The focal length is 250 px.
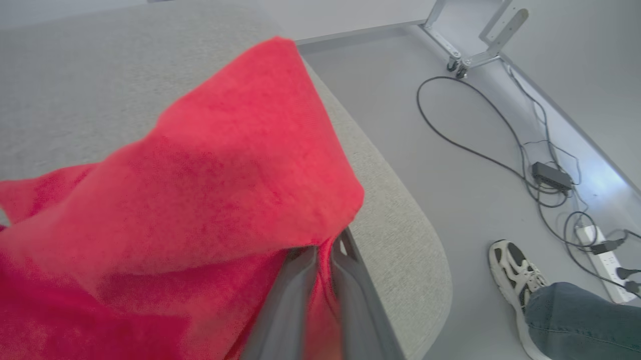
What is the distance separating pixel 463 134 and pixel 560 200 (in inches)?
12.60

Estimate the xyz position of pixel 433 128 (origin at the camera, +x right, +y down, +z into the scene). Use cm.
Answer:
(32.5, -14.2, 69.3)

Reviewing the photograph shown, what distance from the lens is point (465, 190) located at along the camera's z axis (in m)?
0.610

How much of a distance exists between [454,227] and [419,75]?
0.510m

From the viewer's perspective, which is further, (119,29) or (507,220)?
(507,220)

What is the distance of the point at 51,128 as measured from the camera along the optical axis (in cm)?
20.5

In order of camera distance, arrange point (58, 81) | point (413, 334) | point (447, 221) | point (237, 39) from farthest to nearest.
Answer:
point (447, 221)
point (237, 39)
point (58, 81)
point (413, 334)

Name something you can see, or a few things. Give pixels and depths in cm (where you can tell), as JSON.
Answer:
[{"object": "black cabled adapter block", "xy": [551, 175], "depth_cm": 67.2}, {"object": "white power strip", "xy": [608, 263]}]

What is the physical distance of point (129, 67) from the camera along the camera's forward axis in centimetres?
25.6

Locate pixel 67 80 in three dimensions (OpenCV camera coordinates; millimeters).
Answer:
(-252, -98, 235)

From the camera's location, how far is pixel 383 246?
0.209 m

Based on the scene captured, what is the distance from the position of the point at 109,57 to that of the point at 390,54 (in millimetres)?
789

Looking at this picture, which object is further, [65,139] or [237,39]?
[237,39]

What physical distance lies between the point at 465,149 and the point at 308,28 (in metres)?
0.551

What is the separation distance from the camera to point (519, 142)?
28.66 inches

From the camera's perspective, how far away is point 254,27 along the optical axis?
334mm

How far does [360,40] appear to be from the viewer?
32.82 inches

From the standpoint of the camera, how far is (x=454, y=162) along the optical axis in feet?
2.114
